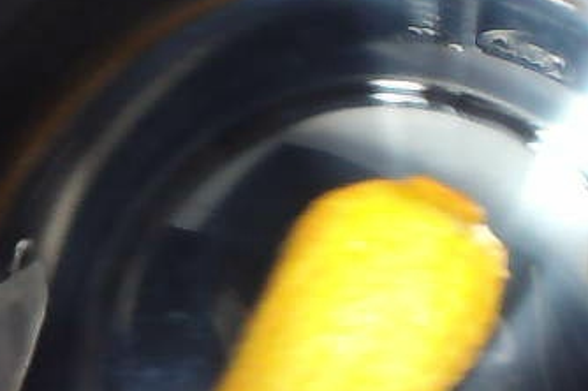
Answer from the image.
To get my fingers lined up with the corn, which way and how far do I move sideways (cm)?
0.4 to the right
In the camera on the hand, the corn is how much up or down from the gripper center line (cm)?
1.7 down
